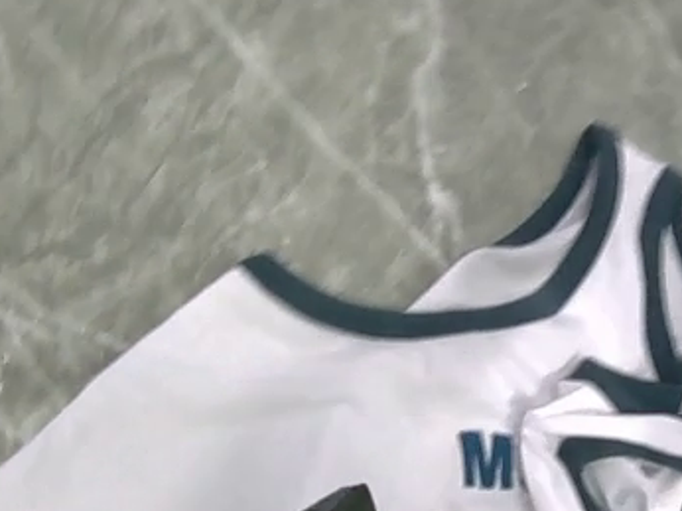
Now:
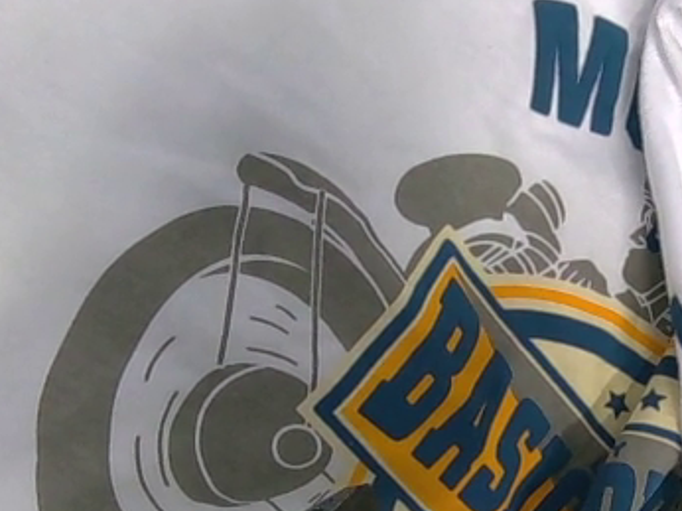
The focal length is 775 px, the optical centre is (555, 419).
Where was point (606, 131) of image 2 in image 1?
[509, 488]
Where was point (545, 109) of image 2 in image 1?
[472, 484]
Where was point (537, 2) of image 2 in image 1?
[460, 433]
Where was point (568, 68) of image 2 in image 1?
[482, 460]
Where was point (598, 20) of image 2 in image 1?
[494, 435]
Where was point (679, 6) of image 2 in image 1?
[529, 424]
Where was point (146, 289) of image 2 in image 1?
out of view
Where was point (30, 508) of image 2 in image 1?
out of view
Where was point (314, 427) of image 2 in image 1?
out of view
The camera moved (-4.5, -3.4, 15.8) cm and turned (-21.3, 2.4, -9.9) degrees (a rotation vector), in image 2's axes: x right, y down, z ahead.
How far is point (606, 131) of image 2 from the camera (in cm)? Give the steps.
In image 1: (509, 488)
Lens distortion: small
With the camera's turn undone = (509, 488) rotated by (21.3, -2.4, 9.9) degrees = (488, 182)
Disparity in x = 488 - 606 = -118 px
Pixels from centre = 488 - 555 = -67 px
Depth = (focal length × move right - pixels from centre × move ahead) / disparity = (775 × (-4.5) - (-67) × 15.8) / (-118) = (-3487.5 - (-1058.6)) / (-118) = -2428.9 / (-118) = 20.6 cm
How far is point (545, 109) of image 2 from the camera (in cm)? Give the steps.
In image 1: (472, 484)
Lens distortion: small
With the camera's turn undone = (472, 484) rotated by (21.3, -2.4, 9.9) degrees = (450, 171)
Disparity in x = 450 - 545 = -95 px
Pixels from centre = 450 - 555 = -105 px
Depth = (focal length × move right - pixels from centre × move ahead) / disparity = (775 × (-4.5) - (-105) × 15.8) / (-95) = (-3487.5 - (-1659)) / (-95) = -1828.5 / (-95) = 19.2 cm
